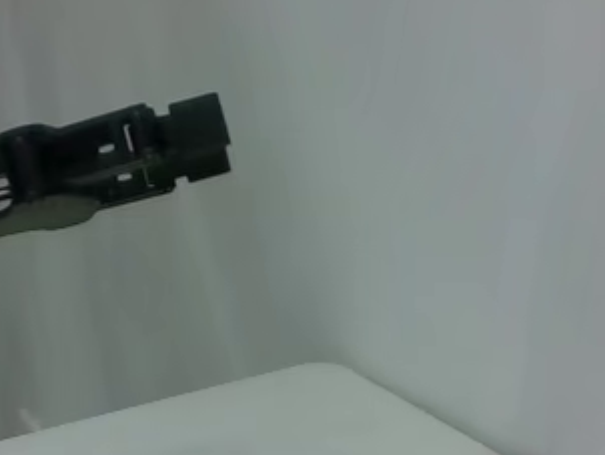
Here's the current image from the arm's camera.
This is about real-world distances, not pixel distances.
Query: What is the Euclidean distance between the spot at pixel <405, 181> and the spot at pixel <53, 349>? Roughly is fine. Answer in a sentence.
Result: The direct distance between the spot at pixel <405, 181> and the spot at pixel <53, 349> works out to 77 cm.
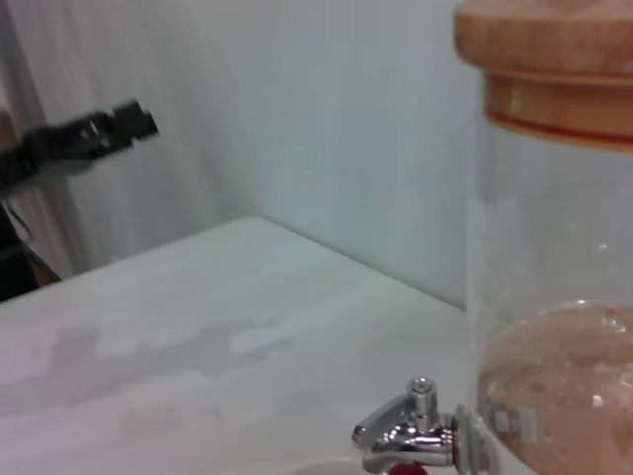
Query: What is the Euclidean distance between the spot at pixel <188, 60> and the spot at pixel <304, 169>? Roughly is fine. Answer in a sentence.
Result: The direct distance between the spot at pixel <188, 60> and the spot at pixel <304, 169> works out to 27 cm.
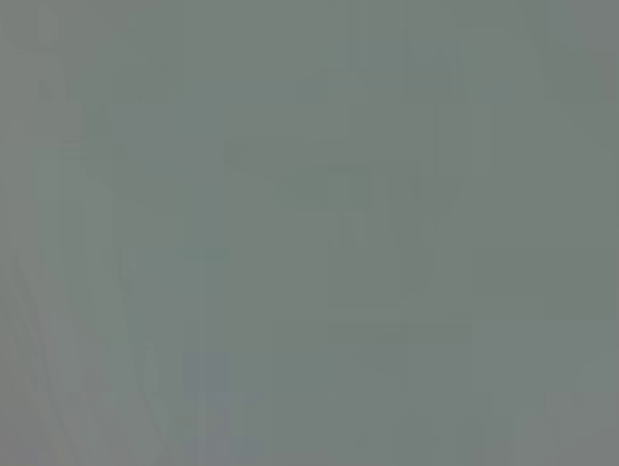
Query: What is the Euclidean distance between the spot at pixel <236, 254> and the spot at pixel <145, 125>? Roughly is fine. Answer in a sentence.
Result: The direct distance between the spot at pixel <236, 254> and the spot at pixel <145, 125> works out to 6 cm.
